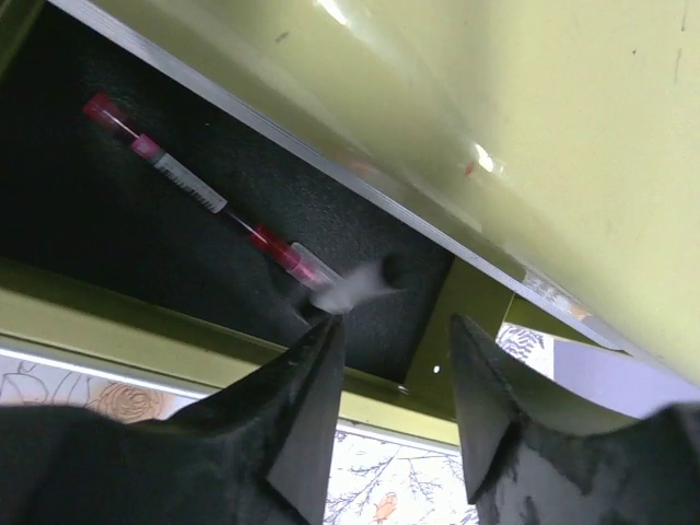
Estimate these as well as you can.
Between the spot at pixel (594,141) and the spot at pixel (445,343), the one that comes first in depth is the spot at pixel (594,141).
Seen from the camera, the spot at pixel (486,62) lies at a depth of 2.7 inches.
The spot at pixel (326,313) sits 9.9 inches from the camera.
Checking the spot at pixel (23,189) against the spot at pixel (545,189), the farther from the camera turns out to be the spot at pixel (23,189).
